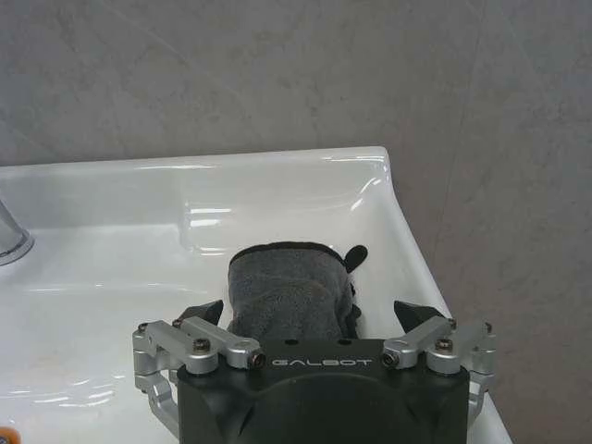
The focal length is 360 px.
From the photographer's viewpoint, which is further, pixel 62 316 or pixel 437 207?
pixel 437 207

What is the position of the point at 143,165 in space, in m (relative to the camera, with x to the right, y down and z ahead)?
(-0.155, -0.063, 0.379)

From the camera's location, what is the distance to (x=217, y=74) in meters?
0.352

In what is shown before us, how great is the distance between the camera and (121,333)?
0.345 meters

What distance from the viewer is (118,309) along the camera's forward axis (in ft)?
1.110

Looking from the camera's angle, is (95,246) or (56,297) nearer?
(56,297)

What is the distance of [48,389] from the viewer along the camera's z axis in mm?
362

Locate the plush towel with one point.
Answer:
(289, 294)

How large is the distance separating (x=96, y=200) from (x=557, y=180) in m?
0.535

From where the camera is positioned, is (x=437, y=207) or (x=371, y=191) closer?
(x=371, y=191)

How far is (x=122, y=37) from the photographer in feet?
1.086

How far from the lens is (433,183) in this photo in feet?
1.405

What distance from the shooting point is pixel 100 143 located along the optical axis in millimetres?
388

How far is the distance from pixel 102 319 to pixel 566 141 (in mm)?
528

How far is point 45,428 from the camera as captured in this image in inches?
13.66

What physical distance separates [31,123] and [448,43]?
0.428m

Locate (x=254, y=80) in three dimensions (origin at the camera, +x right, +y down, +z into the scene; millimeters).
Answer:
(-36, -144, 356)

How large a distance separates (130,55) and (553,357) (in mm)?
779
